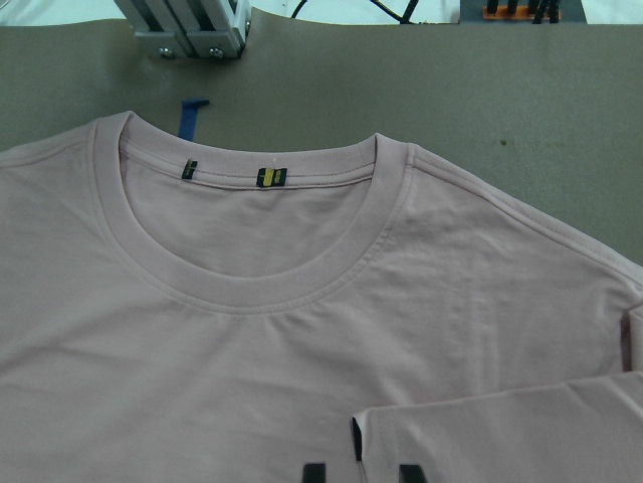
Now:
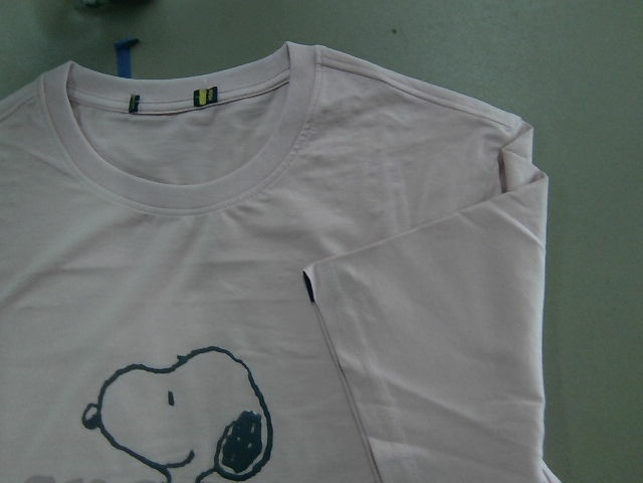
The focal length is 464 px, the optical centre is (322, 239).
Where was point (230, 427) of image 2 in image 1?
out of view
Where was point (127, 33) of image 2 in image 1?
[198, 92]
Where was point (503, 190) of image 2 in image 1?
[626, 366]
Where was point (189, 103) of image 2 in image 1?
[251, 181]
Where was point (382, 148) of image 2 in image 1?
[473, 278]
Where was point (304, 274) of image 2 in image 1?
[354, 421]
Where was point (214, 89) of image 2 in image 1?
[283, 170]
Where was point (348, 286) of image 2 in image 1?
[406, 448]
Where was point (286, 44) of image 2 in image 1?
[375, 136]
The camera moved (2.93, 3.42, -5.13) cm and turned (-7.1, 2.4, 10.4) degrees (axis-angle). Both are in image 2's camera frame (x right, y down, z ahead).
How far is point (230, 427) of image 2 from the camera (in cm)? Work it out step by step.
In image 1: out of view, so can't triangulate
Depth by eye ≈ 28.0 cm
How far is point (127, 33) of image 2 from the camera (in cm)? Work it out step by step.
In image 1: (198, 92)
Lens distortion: small
Corrected for the turn = (198, 92) rotated by (7.1, -2.4, -10.4) degrees = (139, 52)
Disparity in y = 52 - 33 = 19 px
Pixels from centre = 52 - 239 = -187 px
Depth = (focal length * move down - pixels from centre * move ahead) / disparity = (464 * 3.42 - (-187) * (-5.13)) / 19 = (1586.88 - 959.31) / 19 = 627.57 / 19 = 33.0 cm
